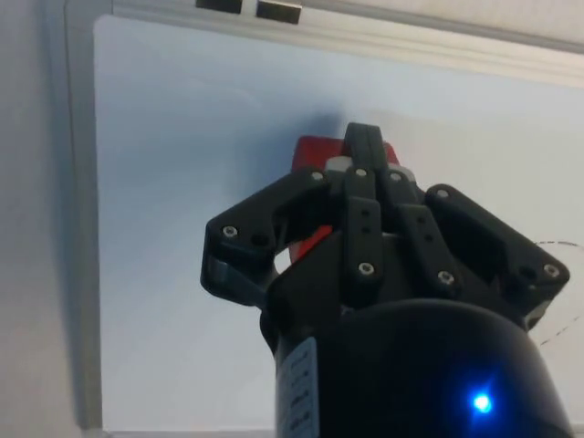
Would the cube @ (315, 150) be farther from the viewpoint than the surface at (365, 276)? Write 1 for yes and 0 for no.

1

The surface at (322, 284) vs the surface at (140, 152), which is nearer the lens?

surface at (322, 284)

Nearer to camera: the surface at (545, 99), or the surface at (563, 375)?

surface at (545, 99)

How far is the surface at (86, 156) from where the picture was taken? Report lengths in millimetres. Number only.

278

